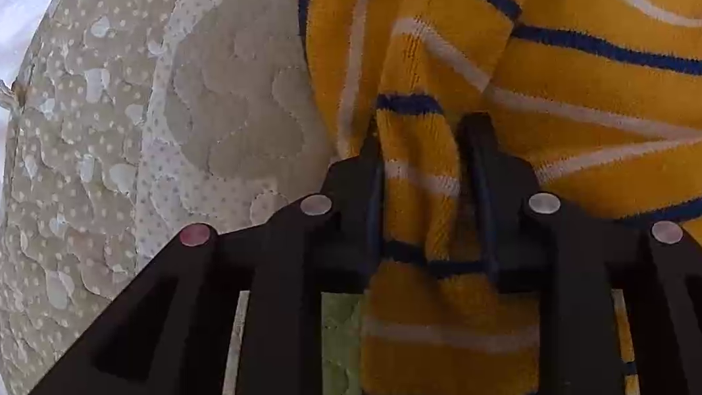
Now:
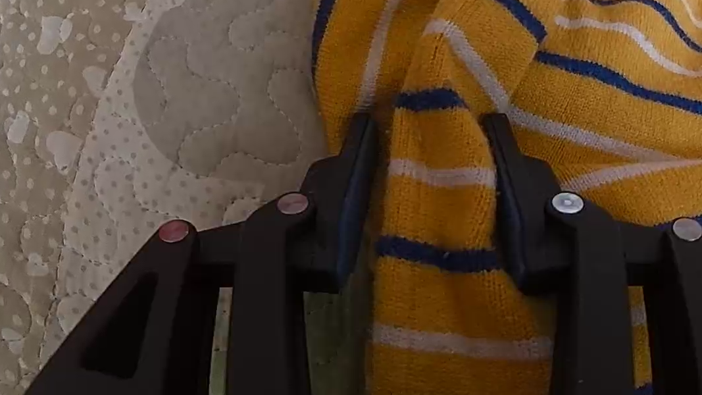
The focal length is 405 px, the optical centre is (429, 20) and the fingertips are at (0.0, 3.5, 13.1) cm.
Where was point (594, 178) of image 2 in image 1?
[577, 163]
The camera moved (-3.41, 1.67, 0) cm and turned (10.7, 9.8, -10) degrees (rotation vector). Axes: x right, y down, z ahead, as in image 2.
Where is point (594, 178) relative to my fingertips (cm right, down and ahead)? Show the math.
In image 1: (577, 163)
Lens distortion: too large to triangulate
Estimated depth ≈ 9.6 cm
Right of the camera ≈ 4.4 cm
Down from the camera ≈ 4.2 cm
From the fingertips = (right, down, depth) - fingertips = (4.4, 4.2, 9.6) - (0.0, 3.5, 13.1) = (4.4, 0.7, -3.5) cm
Between the fingers? maybe
